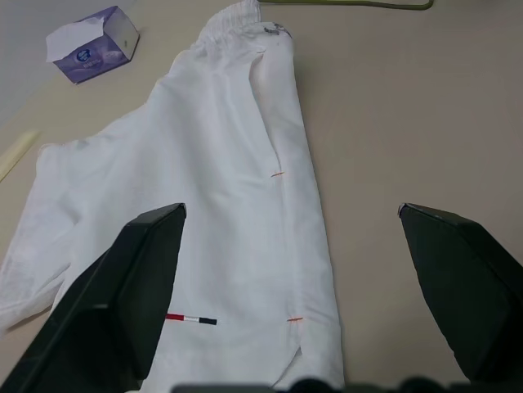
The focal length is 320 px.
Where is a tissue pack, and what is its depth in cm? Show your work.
Location: (93, 45)
Edge pixels: (52, 62), (135, 28)
Size in pixels = √((135 - 52)² + (62 - 28)²) = 90 px
Physical size ≈ 14.2 cm
Depth = focal length × physical size / size in pixels = 320 × 14.2 / 90 = 50.5 cm
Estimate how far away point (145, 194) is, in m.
0.268
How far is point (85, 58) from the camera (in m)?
0.497
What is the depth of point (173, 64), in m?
0.344
